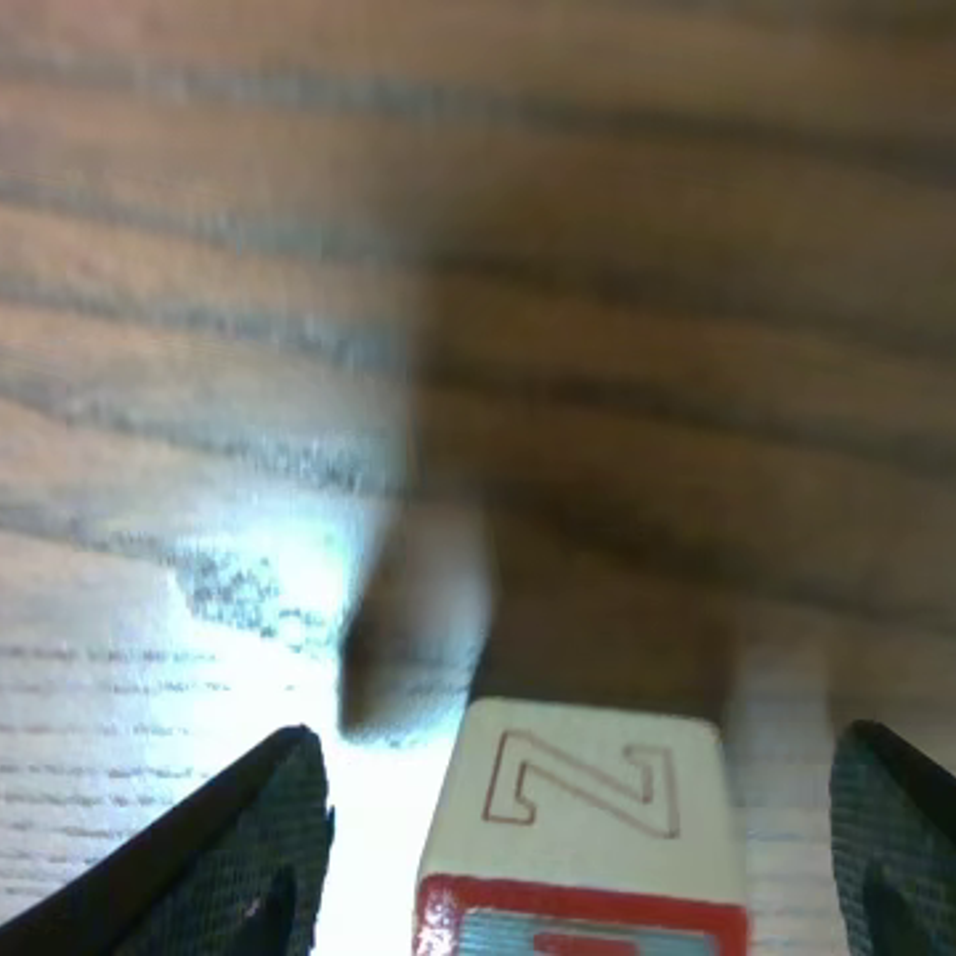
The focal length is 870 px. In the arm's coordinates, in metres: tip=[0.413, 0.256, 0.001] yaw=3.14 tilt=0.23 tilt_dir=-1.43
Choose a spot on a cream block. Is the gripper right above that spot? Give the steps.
Cream block: at (582, 824)
Going straight down, the gripper lands at: (566, 790)
Offset right in the picture ≈ 0.003 m
Offset up in the picture ≈ 0.005 m (measured in the arm's xy plane; from this camera angle, the point appears below the landing spot)
Picture right, in the arm's axes = (cos(yaw), sin(yaw)) = (cos(3.14), sin(3.14)) = (-1.000, 0.002)
Picture up, in the arm's axes = (-sin(yaw), cos(yaw)) = (-0.002, -1.000)
Move = offset right × picture right + offset up × picture up = 0.003 × (-1.000, 0.002) + 0.005 × (-0.002, -1.000) = (-0.003, -0.005) m
Target = tip + move = (0.413, 0.256) + (-0.003, -0.005) = (0.410, 0.251) m
Length of the move = √((-0.003)² + (-0.005)²) = 0.006 m
Lined up (within 0.02 m)? 0.006 < 0.02, so yes
